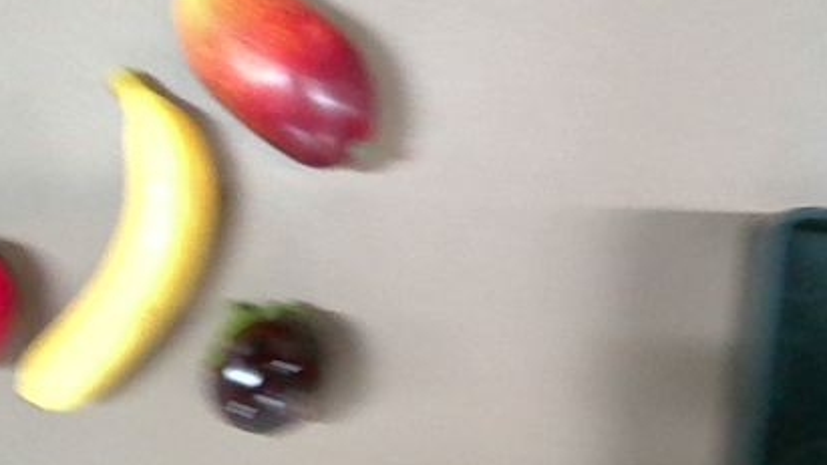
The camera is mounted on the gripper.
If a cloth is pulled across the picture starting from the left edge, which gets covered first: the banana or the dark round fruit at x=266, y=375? the banana
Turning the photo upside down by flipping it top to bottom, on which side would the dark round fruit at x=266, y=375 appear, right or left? left
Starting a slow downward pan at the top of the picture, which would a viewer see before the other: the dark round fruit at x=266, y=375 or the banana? the banana
